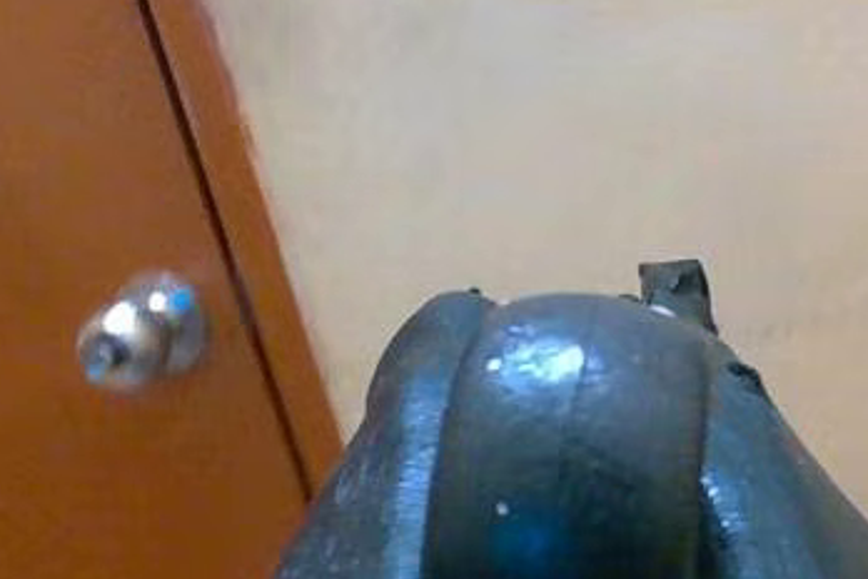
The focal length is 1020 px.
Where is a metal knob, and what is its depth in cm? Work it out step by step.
Location: (145, 330)
Endpoints: (77, 356), (201, 310)
Span in pixels = √((201 - 77)² + (356 - 310)²) = 132 px
Real span ≈ 7.9 cm
Depth = focal length · real span / span in pixels = 1020 · 7.9 / 132 = 61.0 cm
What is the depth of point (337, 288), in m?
0.581
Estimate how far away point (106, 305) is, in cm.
59.1
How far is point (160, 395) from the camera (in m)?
0.610
